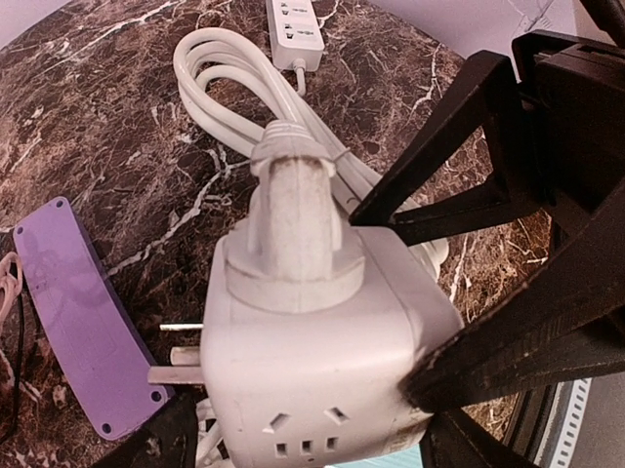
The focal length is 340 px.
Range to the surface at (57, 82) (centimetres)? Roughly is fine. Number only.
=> 26
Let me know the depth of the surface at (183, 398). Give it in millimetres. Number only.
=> 86
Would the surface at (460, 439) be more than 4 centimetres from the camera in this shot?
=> Yes
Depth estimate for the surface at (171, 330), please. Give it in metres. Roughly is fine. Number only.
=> 0.21
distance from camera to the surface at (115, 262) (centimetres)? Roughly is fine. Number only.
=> 21
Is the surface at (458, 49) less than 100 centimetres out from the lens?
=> Yes
